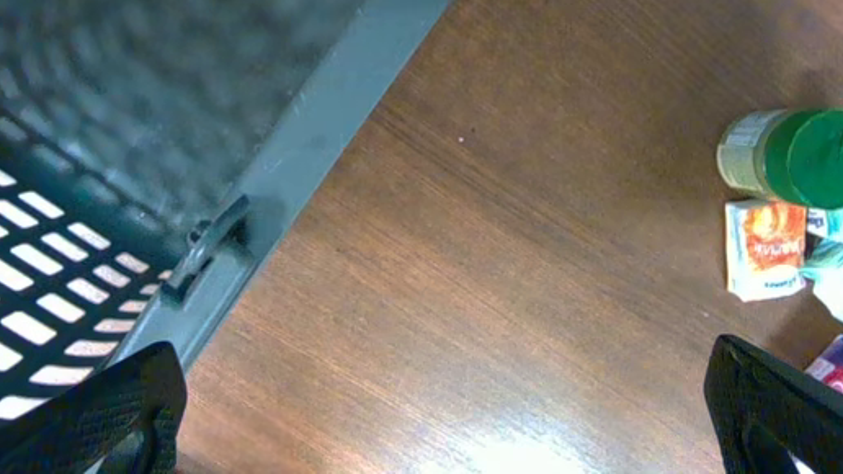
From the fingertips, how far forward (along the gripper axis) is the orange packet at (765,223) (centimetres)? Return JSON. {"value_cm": 27.7}
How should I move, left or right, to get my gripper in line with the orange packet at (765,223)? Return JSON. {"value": "right"}
